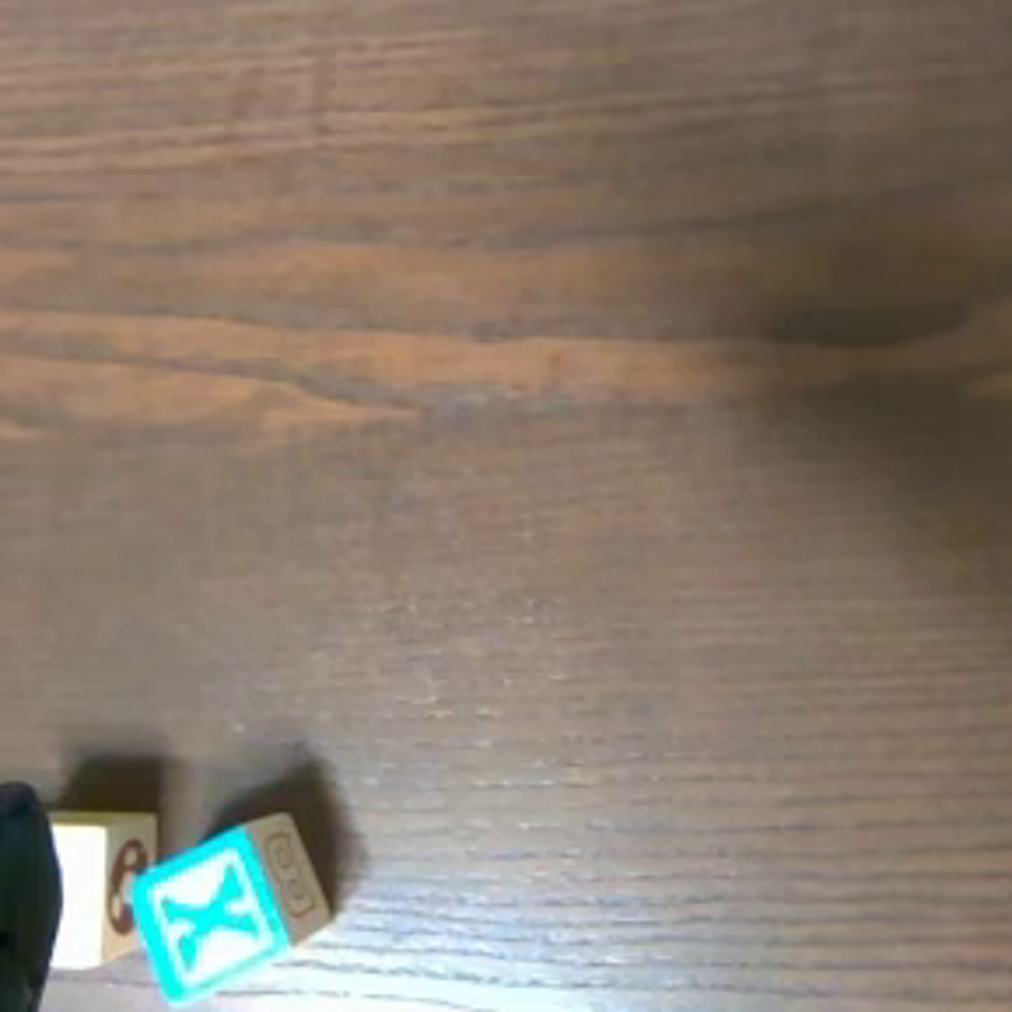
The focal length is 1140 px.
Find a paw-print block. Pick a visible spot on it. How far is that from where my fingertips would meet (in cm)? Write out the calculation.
Where the fingertips would meet: at (547, 881), depth ≈ 9.5 cm
Paw-print block: at (229, 905), depth ≈ 24.6 cm
Forward = object depth - fingertip depth = 24.6 - 9.5 = 15.1 cm
Right of the fingertips ≈ -7.0 cm
Down from the fingertips ≈ 6.1 cm
Distance = √(forward² + right² + down²) = √(15.1² + (-7.0)² + 6.1²) = 17.7 cm
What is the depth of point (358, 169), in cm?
31.4
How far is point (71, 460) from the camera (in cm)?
30.7
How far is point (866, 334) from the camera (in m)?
0.288
